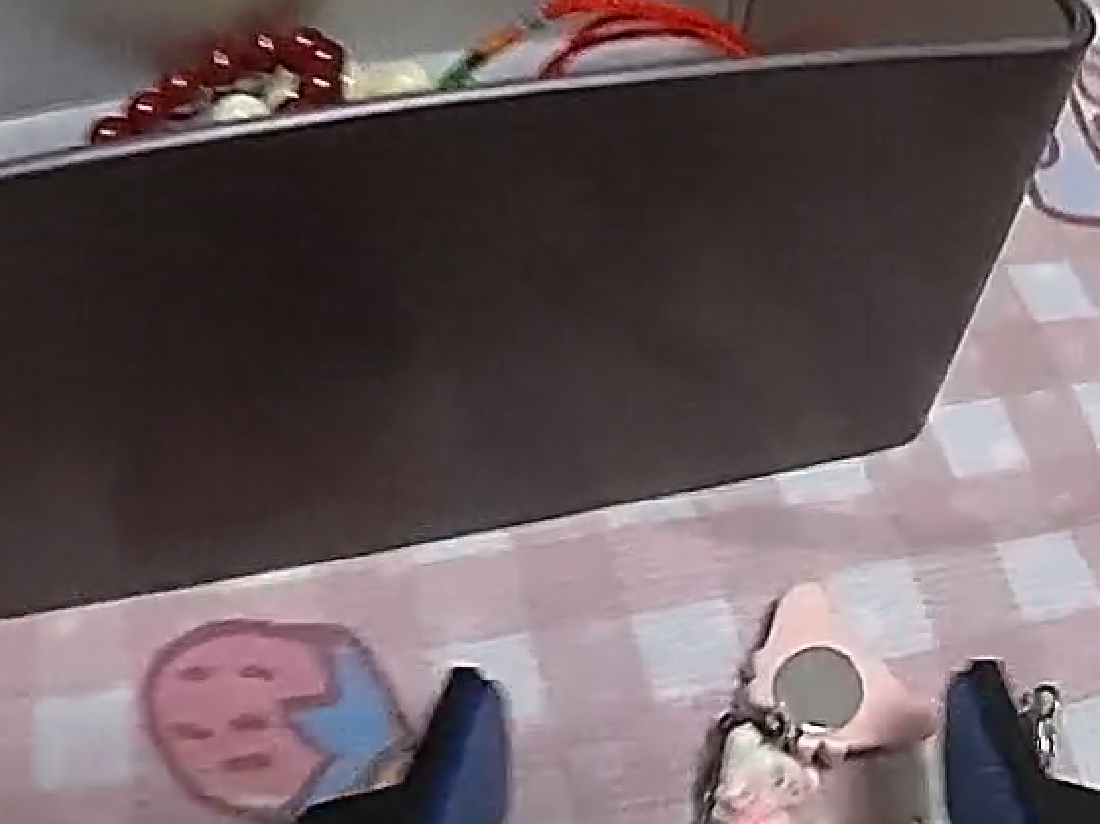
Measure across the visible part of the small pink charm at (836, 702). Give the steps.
True span ~ 2.0 cm
Opposite edges: (767, 625), (880, 751)
Apparent span = sqrt((880 - 767)**2 + (751 - 625)**2) = 169 px
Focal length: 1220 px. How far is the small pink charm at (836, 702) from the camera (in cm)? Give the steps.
Depth = focal length * true span / apparent span = 1220 * 2.0 / 169 = 14.4 cm
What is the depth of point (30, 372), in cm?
9.9
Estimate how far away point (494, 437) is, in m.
0.131
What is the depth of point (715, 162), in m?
0.109
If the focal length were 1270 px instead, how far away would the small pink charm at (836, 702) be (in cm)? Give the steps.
Depth = focal length * true span / apparent span = 1270 * 2.0 / 169 = 15.0 cm
